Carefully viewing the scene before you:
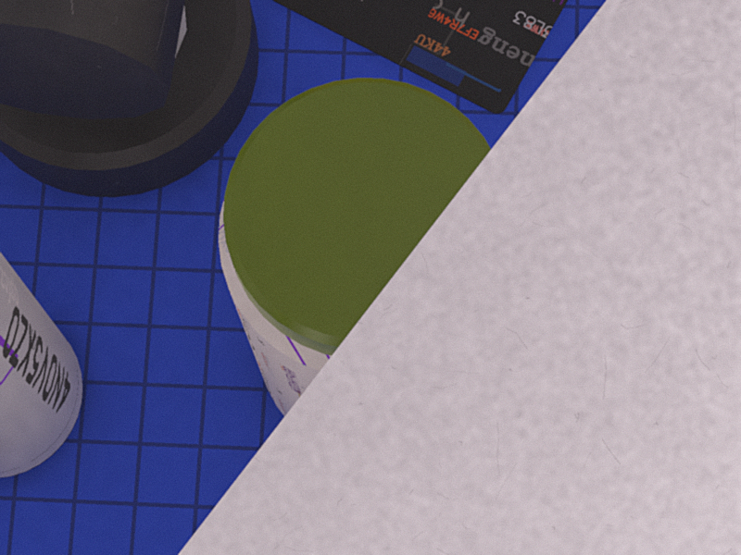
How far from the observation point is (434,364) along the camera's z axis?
300 millimetres

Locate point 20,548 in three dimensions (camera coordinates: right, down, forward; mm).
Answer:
(-105, 81, 621)

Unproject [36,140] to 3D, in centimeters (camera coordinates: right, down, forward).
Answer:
(-10.0, -4.1, 61.8)

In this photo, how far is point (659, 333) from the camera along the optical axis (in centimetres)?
30.0

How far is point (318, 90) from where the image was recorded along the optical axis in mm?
506

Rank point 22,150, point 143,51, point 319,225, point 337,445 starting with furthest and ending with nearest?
point 22,150 > point 143,51 > point 319,225 > point 337,445

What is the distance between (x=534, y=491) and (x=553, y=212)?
0.137ft

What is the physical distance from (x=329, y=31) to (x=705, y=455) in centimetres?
38.6

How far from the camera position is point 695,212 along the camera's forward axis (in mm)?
304

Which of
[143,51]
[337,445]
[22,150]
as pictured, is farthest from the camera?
[22,150]

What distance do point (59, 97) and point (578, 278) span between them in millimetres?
308

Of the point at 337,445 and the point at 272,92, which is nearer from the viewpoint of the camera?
the point at 337,445

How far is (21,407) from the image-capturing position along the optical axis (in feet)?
1.862

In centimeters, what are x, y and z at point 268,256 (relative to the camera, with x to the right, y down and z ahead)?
(-2.4, -0.5, 49.5)

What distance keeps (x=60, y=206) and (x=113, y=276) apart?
0.029m

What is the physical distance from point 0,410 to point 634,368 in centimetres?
29.2

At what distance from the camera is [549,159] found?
12.09 inches

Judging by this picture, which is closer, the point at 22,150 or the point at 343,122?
the point at 343,122

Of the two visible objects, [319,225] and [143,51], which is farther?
[143,51]

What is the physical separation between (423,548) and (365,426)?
0.019m

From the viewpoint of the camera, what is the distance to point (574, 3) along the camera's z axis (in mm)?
661

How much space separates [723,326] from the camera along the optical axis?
0.300m

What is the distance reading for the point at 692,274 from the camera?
30.2 centimetres
